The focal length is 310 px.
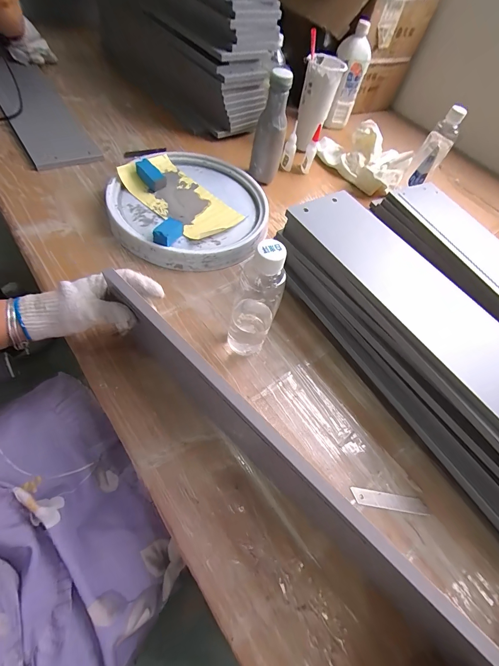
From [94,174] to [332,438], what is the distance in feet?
2.183

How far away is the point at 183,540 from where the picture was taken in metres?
0.336

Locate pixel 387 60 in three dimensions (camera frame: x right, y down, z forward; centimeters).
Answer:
(39.9, -78.9, 88.6)

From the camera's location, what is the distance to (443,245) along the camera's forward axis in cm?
63.4

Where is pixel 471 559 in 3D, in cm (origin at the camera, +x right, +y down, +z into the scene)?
(26.9, 27.3, 37.0)

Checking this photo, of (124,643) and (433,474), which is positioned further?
(433,474)

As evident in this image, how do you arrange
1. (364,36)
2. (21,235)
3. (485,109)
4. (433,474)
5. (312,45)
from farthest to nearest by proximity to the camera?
(485,109)
(364,36)
(312,45)
(21,235)
(433,474)

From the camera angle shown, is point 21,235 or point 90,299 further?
point 21,235

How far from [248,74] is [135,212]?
17.23 inches

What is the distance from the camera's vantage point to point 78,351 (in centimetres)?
41.9

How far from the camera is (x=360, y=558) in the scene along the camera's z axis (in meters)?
0.338

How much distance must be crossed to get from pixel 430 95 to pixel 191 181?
1017 millimetres

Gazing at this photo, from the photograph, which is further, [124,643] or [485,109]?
[485,109]

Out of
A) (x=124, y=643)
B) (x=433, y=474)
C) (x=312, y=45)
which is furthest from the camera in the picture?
(x=312, y=45)

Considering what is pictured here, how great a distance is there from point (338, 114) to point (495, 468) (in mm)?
927

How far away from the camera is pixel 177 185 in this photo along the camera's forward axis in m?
0.598

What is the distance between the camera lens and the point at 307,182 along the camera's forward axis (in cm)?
75.7

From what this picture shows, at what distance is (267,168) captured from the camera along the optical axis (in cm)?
66.4

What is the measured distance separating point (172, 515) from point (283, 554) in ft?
0.429

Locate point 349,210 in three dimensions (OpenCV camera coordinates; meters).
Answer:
(0.168, -0.206, 0.515)

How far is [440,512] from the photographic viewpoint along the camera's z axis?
0.395m

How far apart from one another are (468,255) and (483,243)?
42mm

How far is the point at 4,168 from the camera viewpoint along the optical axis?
58.7cm
